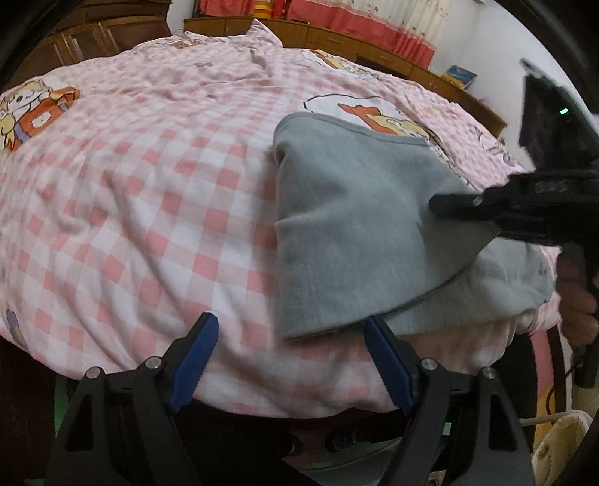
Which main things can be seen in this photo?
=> Bed, folded grey garment, wooden furniture, curtains, gripper
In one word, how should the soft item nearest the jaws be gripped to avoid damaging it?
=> Gently
which of point [98, 292] and point [158, 358] does the camera see from farther away
=> point [98, 292]
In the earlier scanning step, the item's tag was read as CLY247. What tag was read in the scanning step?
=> CLY247
the depth at the pink checked bed cover at [149, 186]? Answer in inches.
=> roughly 6 inches
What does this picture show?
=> A folded grey garment lies on a pink and white checked bed cover with cartoon prints, with black gripper parts in the foreground.
